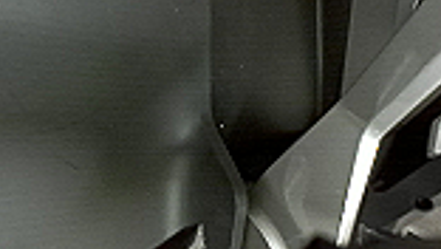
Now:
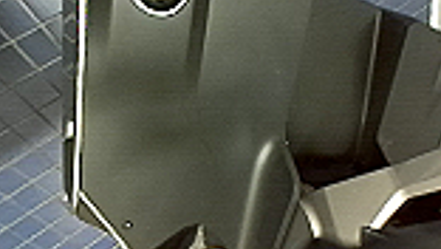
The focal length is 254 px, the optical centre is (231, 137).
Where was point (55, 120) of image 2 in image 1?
out of view
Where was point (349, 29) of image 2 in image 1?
out of view
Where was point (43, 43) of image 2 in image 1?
out of view
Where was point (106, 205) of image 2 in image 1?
out of view
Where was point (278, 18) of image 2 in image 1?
out of view
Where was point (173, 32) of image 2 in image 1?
out of view
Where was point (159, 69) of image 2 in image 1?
out of view
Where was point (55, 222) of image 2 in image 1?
out of view
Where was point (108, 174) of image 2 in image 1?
out of view
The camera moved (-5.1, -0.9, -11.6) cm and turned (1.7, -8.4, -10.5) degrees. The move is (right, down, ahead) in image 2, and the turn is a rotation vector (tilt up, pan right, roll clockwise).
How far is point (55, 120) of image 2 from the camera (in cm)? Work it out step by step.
In image 1: out of view, so can't triangulate
Estimated depth: about 45.6 cm
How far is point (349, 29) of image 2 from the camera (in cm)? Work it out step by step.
In image 1: out of view, so can't triangulate
Estimated depth: about 37.8 cm
